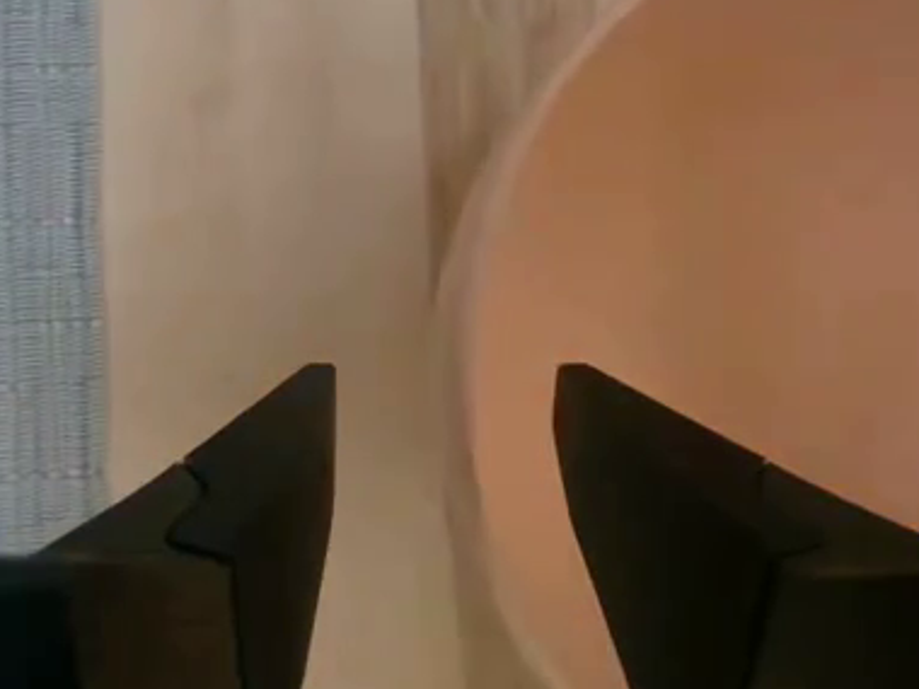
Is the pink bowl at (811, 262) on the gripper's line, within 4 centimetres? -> no
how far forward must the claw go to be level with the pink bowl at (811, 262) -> 7.9 centimetres
